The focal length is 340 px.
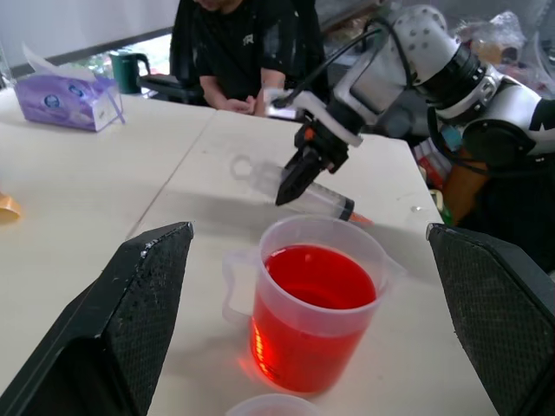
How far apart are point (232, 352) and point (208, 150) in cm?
35.3

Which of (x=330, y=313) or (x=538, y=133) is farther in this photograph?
(x=538, y=133)

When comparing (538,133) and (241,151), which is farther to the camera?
(241,151)

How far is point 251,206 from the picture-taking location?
44.3 cm

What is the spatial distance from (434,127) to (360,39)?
12.6 cm

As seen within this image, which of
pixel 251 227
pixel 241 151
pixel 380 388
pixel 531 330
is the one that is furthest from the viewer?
pixel 241 151

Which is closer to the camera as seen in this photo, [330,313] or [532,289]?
[532,289]

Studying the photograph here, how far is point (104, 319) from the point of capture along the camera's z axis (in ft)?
0.190

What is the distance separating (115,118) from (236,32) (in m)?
0.582

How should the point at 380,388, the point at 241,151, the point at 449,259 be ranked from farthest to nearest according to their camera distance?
the point at 241,151, the point at 380,388, the point at 449,259

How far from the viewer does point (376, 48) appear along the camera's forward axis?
324mm

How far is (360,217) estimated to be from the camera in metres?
0.461

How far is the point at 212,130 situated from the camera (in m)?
0.614

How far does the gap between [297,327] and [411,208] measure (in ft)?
1.124

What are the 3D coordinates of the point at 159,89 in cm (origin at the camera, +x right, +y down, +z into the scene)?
(-37.3, -38.0, 107.3)

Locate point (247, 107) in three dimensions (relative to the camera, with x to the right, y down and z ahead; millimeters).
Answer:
(-90, -308, 1033)

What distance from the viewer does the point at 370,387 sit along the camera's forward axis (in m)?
0.274

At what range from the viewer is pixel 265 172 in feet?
1.695

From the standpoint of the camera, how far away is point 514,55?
1.230m

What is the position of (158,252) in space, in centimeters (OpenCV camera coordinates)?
(-2.7, 1.0, 7.8)

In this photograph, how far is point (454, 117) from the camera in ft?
1.129

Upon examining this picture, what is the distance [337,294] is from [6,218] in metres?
0.353

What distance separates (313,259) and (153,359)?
0.685ft
